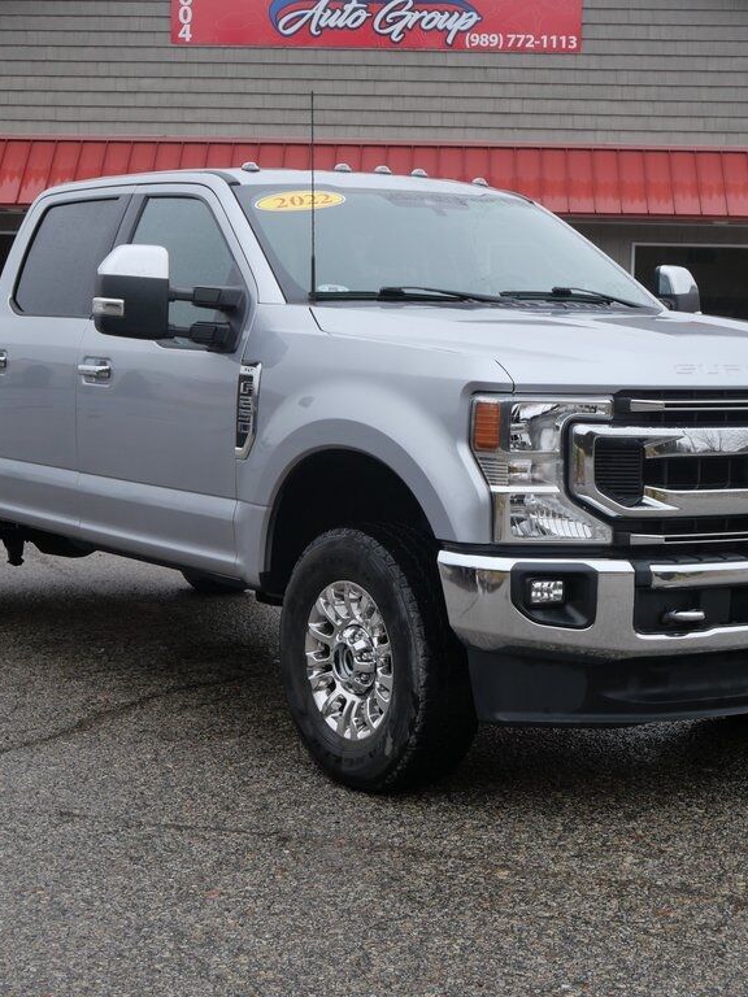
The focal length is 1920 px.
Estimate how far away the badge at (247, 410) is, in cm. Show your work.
Opposite edges: (250, 363), (242, 458)
True size ≈ 32.2 cm
Size in the image = √((250 − 242)² + (458 − 363)²) = 95 px
Distance from the camera = focal length × true size / size in the image = 1920 × 32.2 / 95 = 650.8 cm
